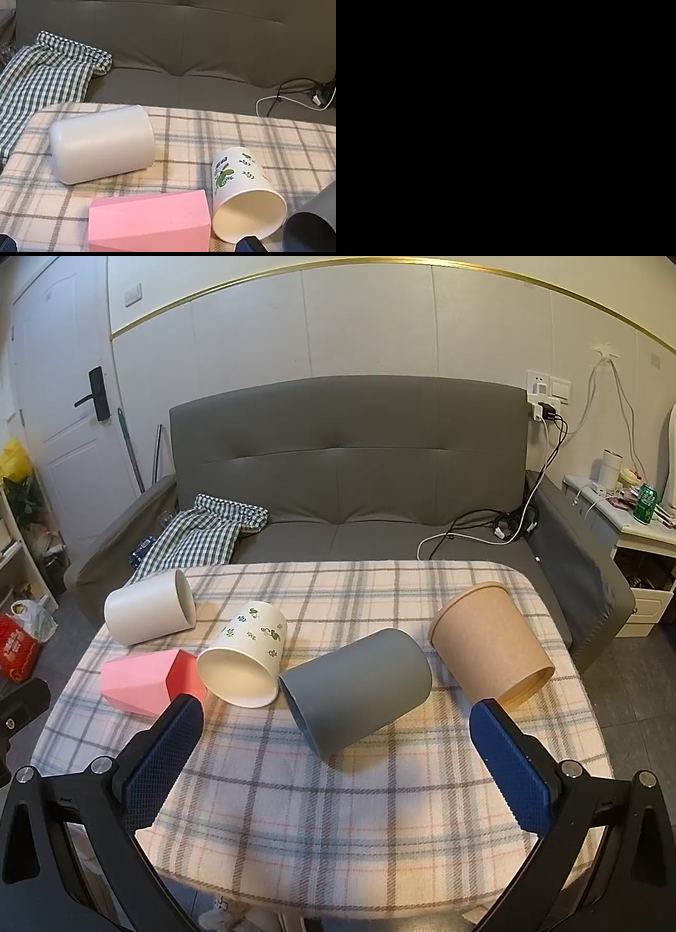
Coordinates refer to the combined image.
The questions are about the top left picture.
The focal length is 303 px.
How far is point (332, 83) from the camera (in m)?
0.86
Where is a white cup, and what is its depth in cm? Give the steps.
Location: (102, 145)
Endpoints: (52, 155), (154, 132)
Size in the image = √((154 - 52)² + (155 - 132)²) = 105 px
Actual size ≈ 10.5 cm
Depth = focal length · actual size / size in the image = 303 · 10.5 / 105 = 30.3 cm
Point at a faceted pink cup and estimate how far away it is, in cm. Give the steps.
Location: (148, 227)
Endpoints: (88, 227), (210, 227)
Size in the image = 210 - 88 = 122 px
Actual size ≈ 9.6 cm
Depth = focal length · actual size / size in the image = 303 · 9.6 / 122 = 23.8 cm
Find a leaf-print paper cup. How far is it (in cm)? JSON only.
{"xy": [244, 196], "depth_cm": 26.0}
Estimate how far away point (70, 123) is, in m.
0.30
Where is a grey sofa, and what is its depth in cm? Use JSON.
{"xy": [176, 27], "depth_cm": 88.7}
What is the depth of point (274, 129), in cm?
42.1
